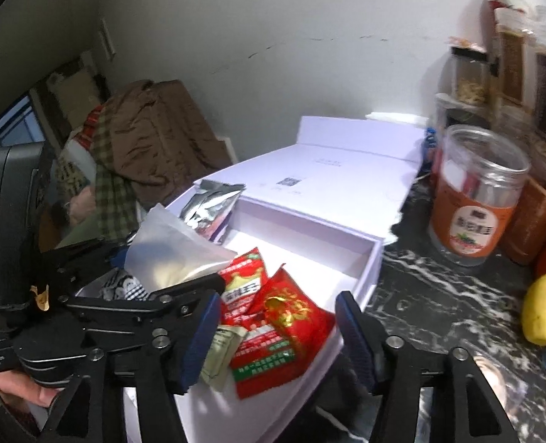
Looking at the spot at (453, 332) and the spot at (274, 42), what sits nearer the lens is the spot at (453, 332).
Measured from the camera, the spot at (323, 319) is 15 centimetres away.
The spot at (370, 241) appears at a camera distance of 16 centimetres.
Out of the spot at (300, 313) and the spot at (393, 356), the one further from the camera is the spot at (300, 313).
